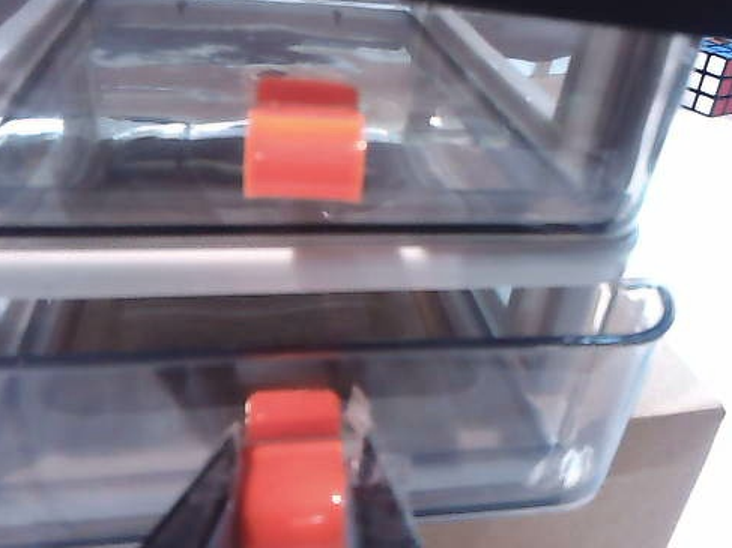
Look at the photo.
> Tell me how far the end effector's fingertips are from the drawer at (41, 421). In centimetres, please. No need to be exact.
Approximately 6 centimetres.
